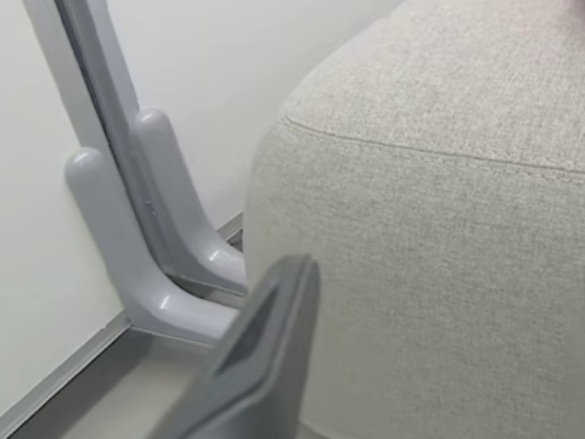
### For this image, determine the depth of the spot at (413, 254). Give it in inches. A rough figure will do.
14

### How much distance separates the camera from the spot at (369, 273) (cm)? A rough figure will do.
38

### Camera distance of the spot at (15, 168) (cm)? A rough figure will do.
62

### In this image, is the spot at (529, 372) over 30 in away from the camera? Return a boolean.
false

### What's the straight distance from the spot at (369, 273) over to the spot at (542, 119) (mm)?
123

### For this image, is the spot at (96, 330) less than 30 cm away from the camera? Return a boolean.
false

